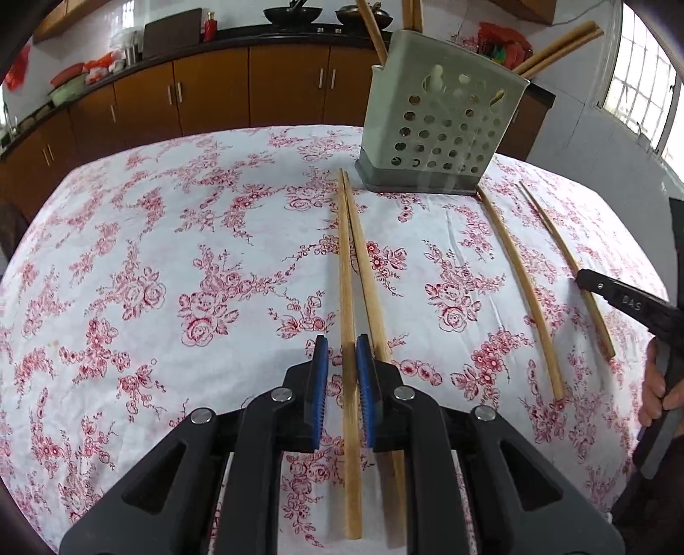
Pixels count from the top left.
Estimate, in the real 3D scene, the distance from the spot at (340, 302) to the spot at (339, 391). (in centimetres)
The direct distance between the spot at (340, 302) and the spot at (339, 391) works out to 5.1 centimetres.

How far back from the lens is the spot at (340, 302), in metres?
The estimated depth of the spot at (340, 302) from the camera is 0.148 metres.

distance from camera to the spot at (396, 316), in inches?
Measured from the camera, the spot at (396, 316) is 5.8 inches away.

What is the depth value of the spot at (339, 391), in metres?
From where the picture was taken, the spot at (339, 391) is about 0.117 metres away.

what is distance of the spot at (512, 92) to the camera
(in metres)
The spot at (512, 92) sits 0.149 metres from the camera.

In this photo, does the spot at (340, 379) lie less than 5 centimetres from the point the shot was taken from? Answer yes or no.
No

